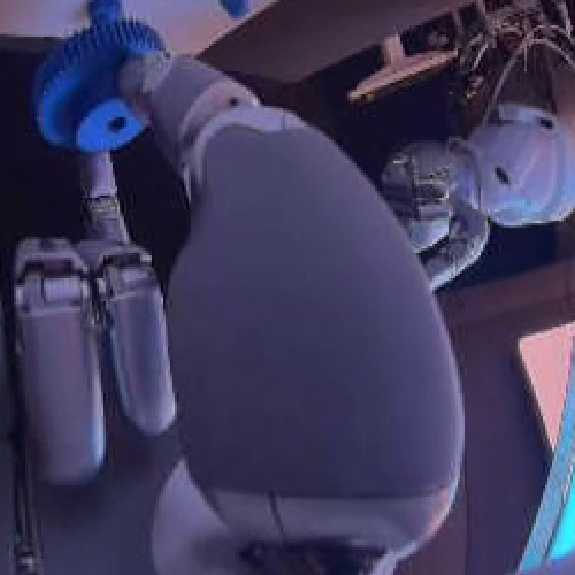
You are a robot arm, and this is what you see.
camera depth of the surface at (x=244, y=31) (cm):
28.2
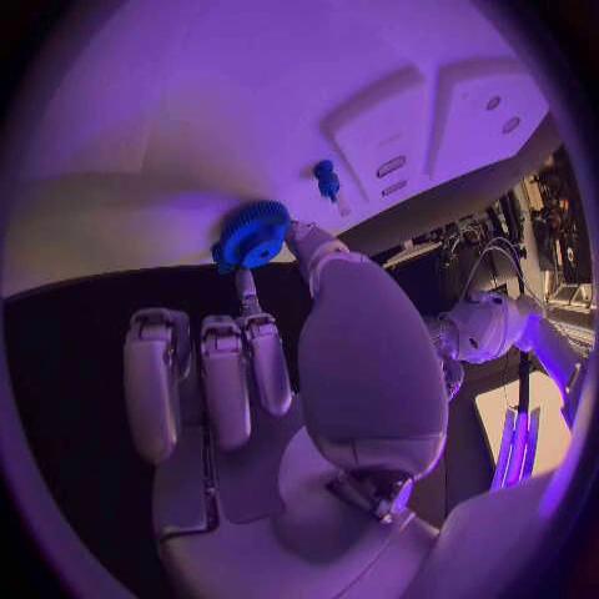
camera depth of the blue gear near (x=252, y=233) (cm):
12.0
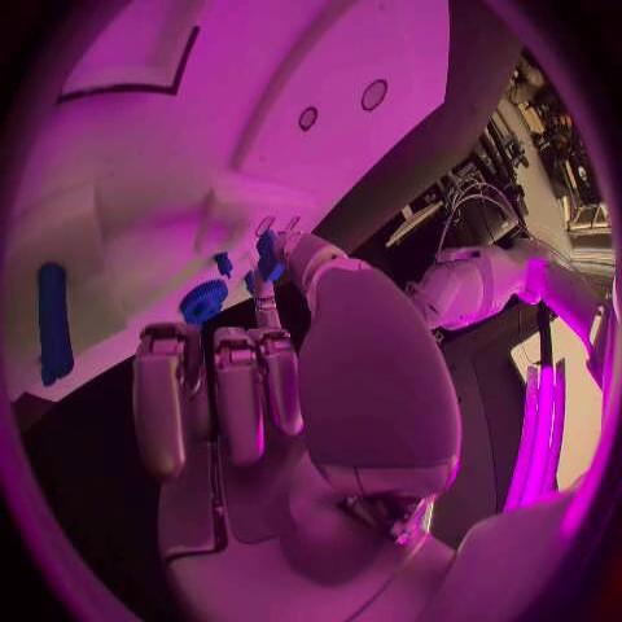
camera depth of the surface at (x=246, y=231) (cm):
13.6
